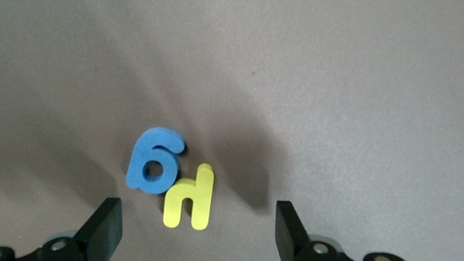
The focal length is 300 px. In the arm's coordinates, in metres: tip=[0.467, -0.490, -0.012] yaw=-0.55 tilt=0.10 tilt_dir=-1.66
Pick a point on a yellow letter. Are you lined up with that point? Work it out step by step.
Yellow letter: pixel (197, 190)
Spot straight below the gripper: (199, 218)
Error right in the image: about 0.000 m
Error up in the image: about 0.023 m
Image right, in the arm's axes = (cos(yaw), sin(yaw)) = (cos(-0.55), sin(-0.55)) = (0.853, -0.523)
Image up, in the arm's axes = (-sin(yaw), cos(yaw)) = (0.523, 0.853)
Move = error right * image right + error up * image up = 0.000 * (0.853, -0.523) + 0.023 * (0.523, 0.853) = (0.012, 0.020) m
New position = tip + move = (0.467, -0.490) + (0.012, 0.020) = (0.479, -0.470) m
Length of the move = sqrt(0.012^2 + 0.020^2) = 0.023 m
Lined up (within 0.02 m)? 0.023 >= 0.02, so no
